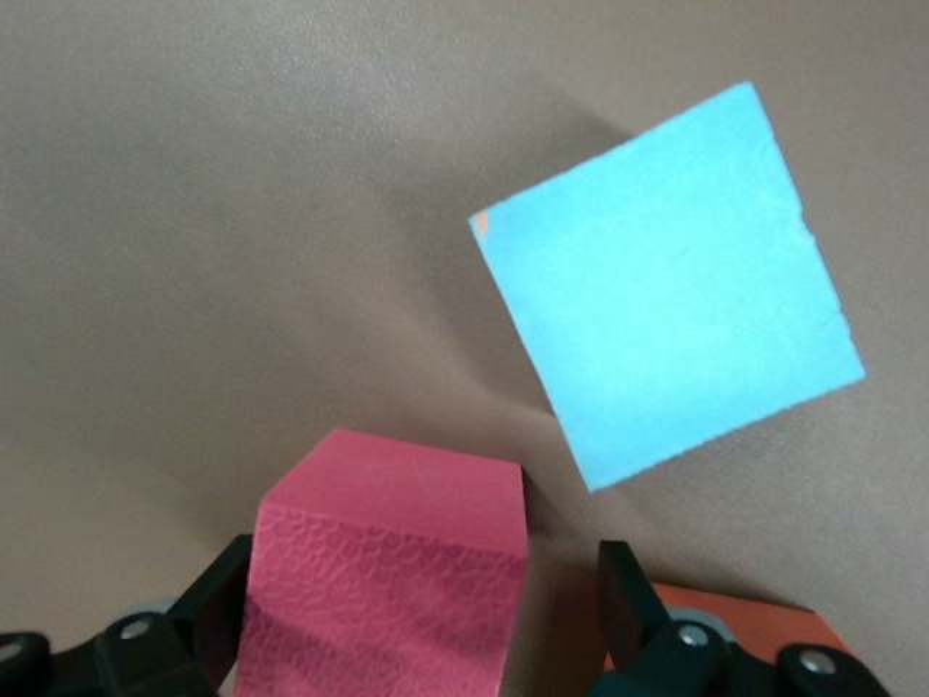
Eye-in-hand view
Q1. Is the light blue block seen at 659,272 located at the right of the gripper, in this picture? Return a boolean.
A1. true

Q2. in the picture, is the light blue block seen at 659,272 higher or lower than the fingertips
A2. higher

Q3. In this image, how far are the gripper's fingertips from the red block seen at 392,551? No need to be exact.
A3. 5 centimetres

